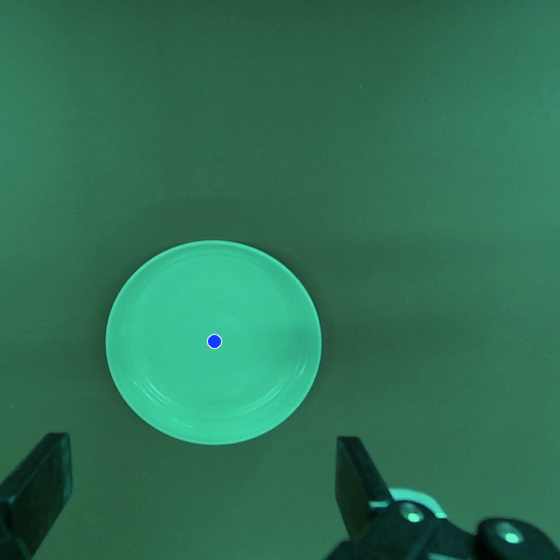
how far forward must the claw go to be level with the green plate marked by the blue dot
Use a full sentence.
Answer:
The approach-axis offset between the TCP and the green plate marked by the blue dot is 274 millimetres.
